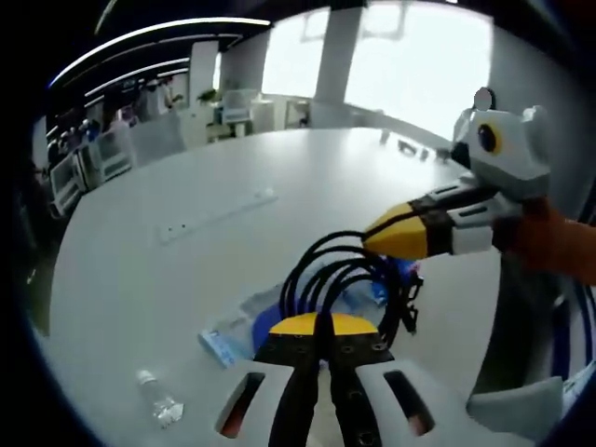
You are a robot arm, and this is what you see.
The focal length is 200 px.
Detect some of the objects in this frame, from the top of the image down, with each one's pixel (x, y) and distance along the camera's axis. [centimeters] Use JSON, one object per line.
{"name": "green potted plant", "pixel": [211, 95], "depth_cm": 234.5}
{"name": "blue plastic package", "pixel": [236, 337], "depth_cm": 20.7}

